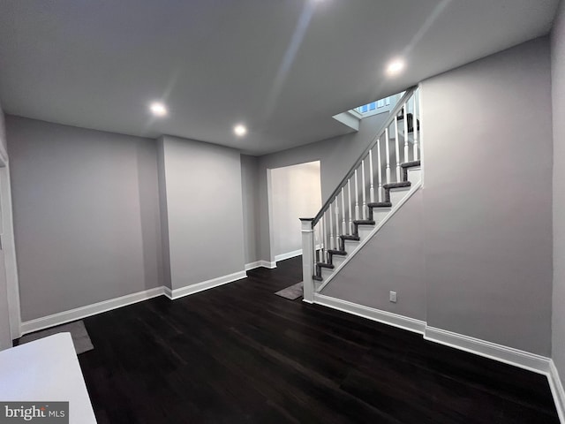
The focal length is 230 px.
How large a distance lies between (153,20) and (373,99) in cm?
230

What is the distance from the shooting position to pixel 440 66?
6.88 feet

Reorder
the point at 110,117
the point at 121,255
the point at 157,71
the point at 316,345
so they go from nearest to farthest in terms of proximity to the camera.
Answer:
the point at 157,71 < the point at 316,345 < the point at 110,117 < the point at 121,255

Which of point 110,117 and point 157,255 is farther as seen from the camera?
point 157,255

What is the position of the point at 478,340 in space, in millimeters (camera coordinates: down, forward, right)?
(1192, 2090, 1815)

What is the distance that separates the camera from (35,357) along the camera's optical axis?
0.99 meters

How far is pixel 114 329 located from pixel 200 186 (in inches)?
92.6

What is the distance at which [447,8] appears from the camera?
1.44 metres

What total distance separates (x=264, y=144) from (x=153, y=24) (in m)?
2.94

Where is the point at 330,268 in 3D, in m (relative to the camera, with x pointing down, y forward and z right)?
(0.80, 3.17, 0.68)

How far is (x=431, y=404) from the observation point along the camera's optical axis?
1.62m

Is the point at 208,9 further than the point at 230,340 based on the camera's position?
No

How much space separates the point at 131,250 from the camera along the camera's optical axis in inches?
140

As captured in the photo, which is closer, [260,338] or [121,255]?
[260,338]

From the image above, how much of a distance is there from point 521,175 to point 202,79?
2.90m

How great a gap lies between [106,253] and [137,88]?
2.46 metres

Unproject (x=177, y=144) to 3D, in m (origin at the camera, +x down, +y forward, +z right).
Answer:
(-1.12, 3.73, -1.73)

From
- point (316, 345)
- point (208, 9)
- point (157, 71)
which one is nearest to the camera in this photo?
point (208, 9)

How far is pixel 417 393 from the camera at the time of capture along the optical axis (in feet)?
5.61

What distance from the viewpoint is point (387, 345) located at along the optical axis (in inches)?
89.8

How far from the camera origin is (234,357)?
7.24ft

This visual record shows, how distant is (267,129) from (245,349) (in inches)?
117

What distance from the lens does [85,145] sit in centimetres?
319
